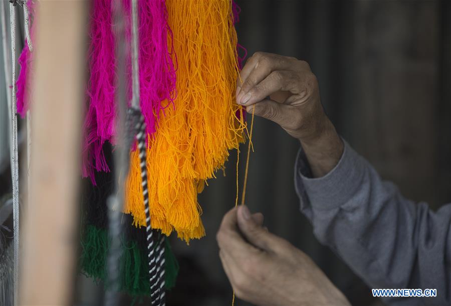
**Question:** Ignore everything else; how wide is the shirt cuff at [329, 182]? [cm] No need to be exact. Digits only.
**Answer:** 9

**Question:** What's the depth of the shirt cuff at [329, 182] in this frame? [cm] No need to be exact. Digits only.
**Answer:** 77

**Question:** Depth reading at the black and white striped cord at [147, 207]? [cm] No need to be exact. Digits only.
**Answer:** 55

